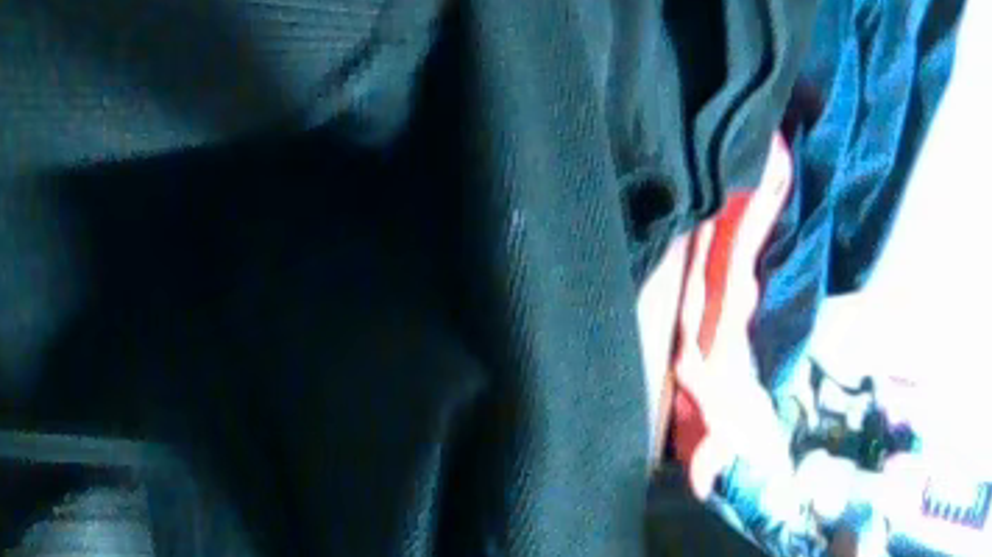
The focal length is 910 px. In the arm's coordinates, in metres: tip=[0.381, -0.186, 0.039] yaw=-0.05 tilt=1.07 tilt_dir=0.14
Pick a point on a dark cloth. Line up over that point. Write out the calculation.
Dark cloth: at (20, 129)
Spot straight below the gripper: (367, 507)
Gap right in the picture ≈ -0.019 m
Gap up in the picture ≈ 0.041 m
Picture right, in the arm's axes = (cos(yaw), sin(yaw)) = (cos(-0.05), sin(-0.05)) = (0.999, -0.050)
Picture up, in the arm's axes = (-sin(yaw), cos(yaw)) = (0.050, 0.999)
Move = gap right × picture right + gap up × picture up = -0.019 × (0.999, -0.050) + 0.041 × (0.050, 0.999) = (-0.017, 0.042) m
New position = tip + move = (0.381, -0.186) + (-0.017, 0.042) = (0.364, -0.144) m
Length of the move = √((-0.017)² + 0.042²) = 0.045 m
Lined up already (within 0.02 m)? 0.045 ≥ 0.02, so no
